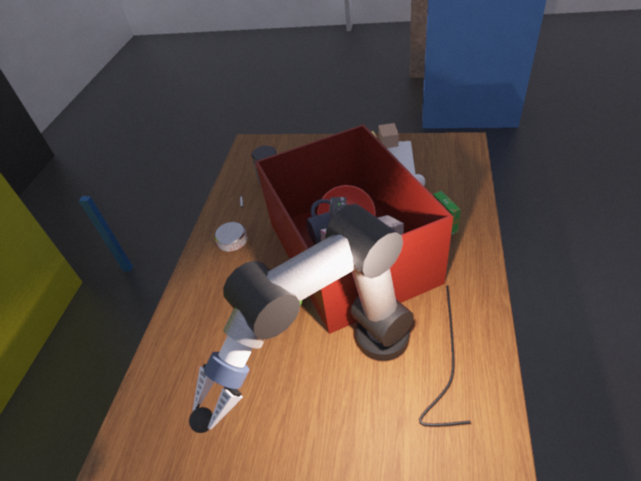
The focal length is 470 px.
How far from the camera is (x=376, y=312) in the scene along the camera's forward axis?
90.1 centimetres

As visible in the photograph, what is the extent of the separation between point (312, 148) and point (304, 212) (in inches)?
8.01

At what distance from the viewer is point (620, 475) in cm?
146.7

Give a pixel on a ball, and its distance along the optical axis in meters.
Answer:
[200,419], 0.745 meters

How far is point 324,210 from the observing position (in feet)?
4.051

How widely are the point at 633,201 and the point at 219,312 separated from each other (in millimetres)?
2093

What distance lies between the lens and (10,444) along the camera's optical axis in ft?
5.769

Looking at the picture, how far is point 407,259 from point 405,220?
0.213 m

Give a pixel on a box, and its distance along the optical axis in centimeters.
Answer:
[389, 135], 148.2 centimeters

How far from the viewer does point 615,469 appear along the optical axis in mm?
1481

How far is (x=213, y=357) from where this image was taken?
2.449 feet

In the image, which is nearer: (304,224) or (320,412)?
(320,412)

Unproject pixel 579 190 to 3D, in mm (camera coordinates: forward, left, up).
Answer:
(2348, -1284, 248)

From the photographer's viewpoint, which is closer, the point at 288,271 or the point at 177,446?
the point at 288,271

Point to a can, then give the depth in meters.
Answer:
[231,236], 1.262 meters

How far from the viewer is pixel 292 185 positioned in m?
1.259

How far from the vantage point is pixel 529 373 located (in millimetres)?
1727

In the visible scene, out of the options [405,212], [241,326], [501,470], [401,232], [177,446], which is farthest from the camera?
[405,212]

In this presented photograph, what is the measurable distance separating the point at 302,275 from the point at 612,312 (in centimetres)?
164.0

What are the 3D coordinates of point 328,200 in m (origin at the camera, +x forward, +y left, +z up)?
(1.189, -0.019, 0.102)
